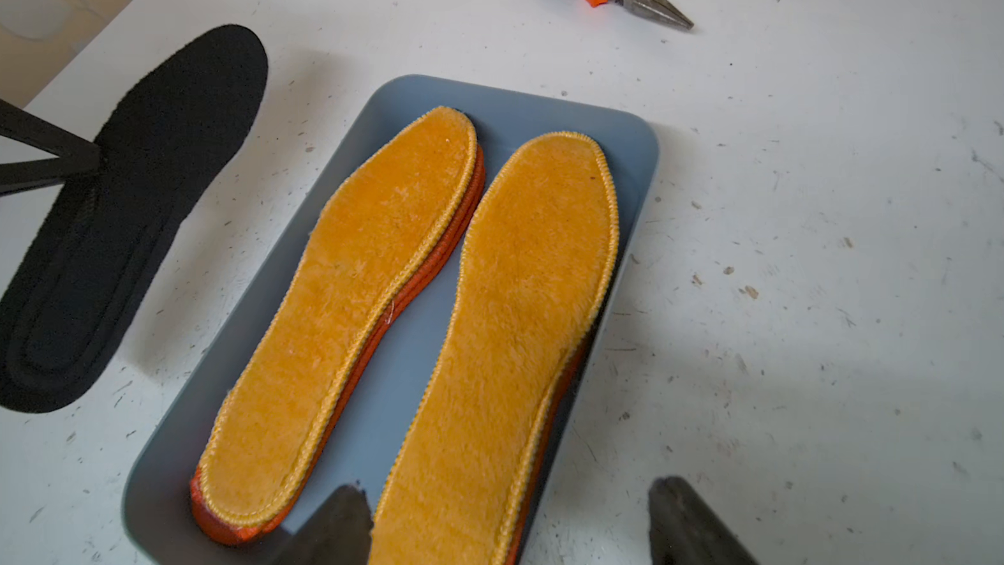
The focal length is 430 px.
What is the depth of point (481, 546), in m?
0.173
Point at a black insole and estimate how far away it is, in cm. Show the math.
Location: (175, 131)
Edges: (68, 182), (170, 245)
Size in pixels = sqrt((170 - 68)^2 + (245 - 182)^2) = 120 px
Physical size ≈ 7.3 cm
Depth = focal length * physical size / size in pixels = 430 * 7.3 / 120 = 26.2 cm
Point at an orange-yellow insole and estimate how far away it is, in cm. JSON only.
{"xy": [540, 243], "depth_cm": 22.2}
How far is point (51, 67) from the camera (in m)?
0.514
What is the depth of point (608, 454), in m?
0.203
